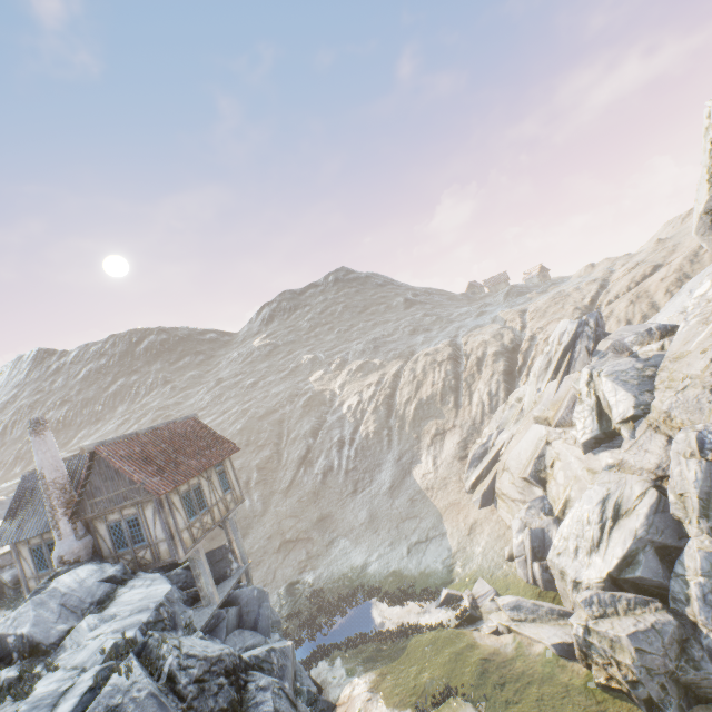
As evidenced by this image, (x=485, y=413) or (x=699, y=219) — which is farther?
(x=485, y=413)

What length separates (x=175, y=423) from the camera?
2114 cm

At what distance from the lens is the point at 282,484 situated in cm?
4216

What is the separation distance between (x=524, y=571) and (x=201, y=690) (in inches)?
695

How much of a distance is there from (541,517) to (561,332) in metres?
15.2

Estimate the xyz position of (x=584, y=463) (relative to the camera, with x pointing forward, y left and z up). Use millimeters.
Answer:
(20734, -13315, -6253)

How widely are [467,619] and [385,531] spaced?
12.2 m

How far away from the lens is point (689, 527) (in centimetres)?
1381

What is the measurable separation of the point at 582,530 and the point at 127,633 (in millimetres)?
18875

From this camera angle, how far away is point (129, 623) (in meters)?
10.9

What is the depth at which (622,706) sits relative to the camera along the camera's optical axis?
1209 centimetres

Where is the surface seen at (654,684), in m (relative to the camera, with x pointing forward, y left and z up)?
(11.55, -9.69, -10.66)

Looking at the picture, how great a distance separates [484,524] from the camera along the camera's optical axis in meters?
25.9

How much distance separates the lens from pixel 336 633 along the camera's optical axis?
2228cm

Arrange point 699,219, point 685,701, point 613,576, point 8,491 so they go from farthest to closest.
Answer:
point 8,491
point 699,219
point 613,576
point 685,701

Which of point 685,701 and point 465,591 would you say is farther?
point 465,591

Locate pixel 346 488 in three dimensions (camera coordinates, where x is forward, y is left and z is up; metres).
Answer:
(37.75, 1.00, -14.10)

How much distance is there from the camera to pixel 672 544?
14305mm

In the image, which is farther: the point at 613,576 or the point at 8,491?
the point at 8,491

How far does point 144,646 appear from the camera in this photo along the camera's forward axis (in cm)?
1021

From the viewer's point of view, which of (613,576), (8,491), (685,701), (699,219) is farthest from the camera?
(8,491)

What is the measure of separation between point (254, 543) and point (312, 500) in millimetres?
6832

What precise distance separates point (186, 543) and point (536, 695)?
50.0 ft
